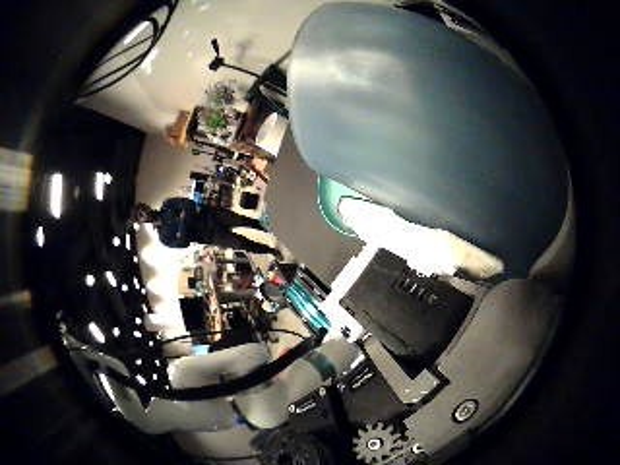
please estimate depth for the point at 307,186
Measure in m.
That's 0.466 metres.

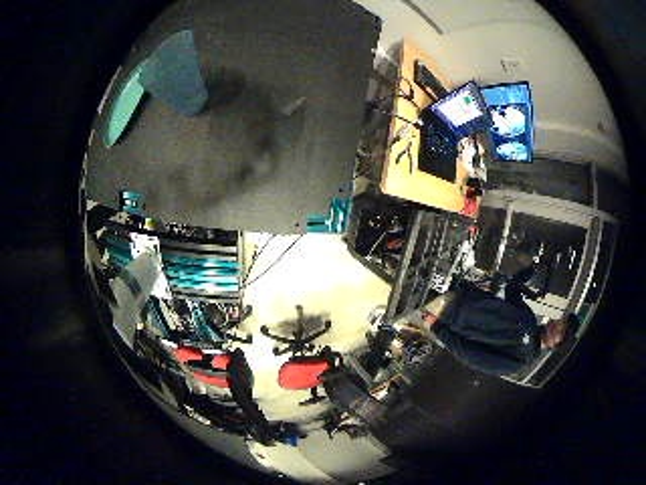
please estimate depth for the point at 394,162
Measure in m.
That's 0.499 metres.

